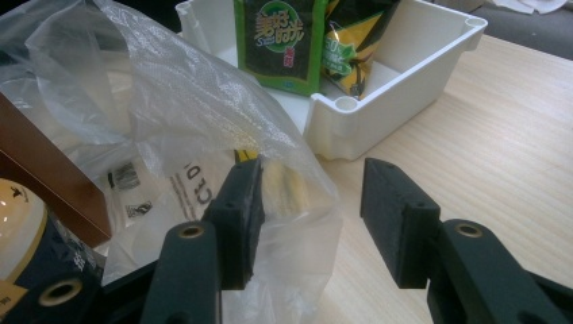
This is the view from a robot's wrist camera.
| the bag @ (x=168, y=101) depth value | 0.148 m |
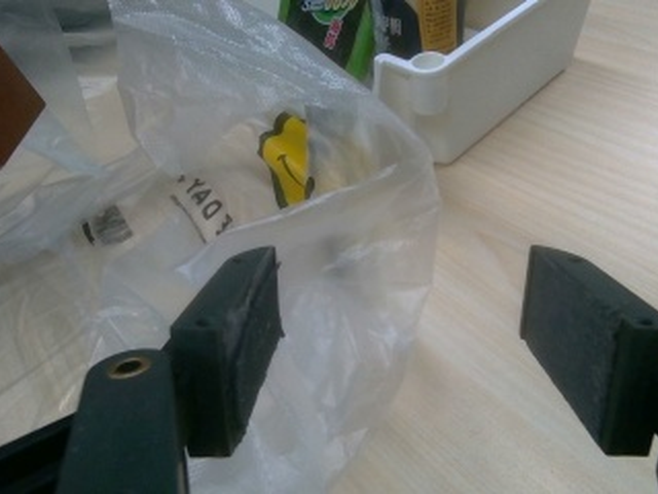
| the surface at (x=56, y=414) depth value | 0.225 m |
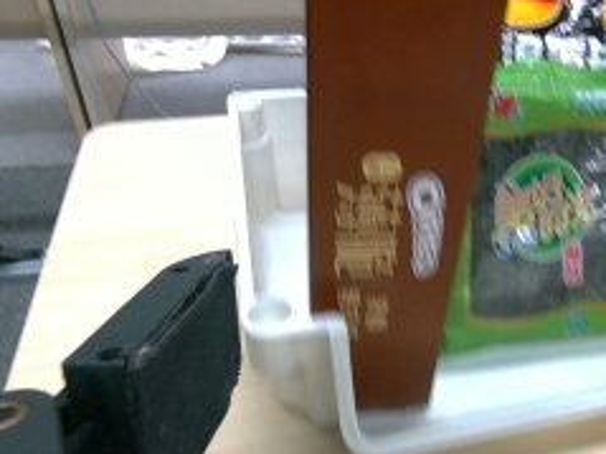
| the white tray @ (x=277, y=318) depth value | 0.194 m |
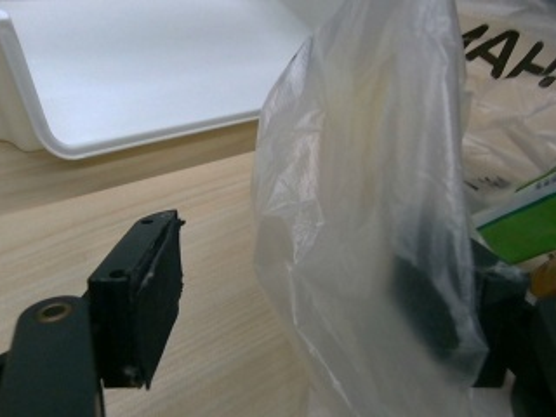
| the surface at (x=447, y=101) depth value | 0.079 m |
